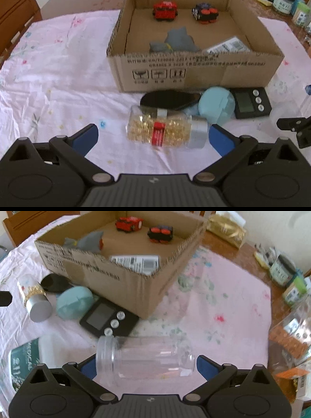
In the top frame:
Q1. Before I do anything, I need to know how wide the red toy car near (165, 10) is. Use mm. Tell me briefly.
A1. I'd put it at 51 mm.

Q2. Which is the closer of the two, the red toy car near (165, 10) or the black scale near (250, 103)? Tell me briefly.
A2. Pretty sure it's the black scale.

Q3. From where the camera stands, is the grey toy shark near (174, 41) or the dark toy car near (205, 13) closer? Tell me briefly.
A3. The grey toy shark is closer to the camera.

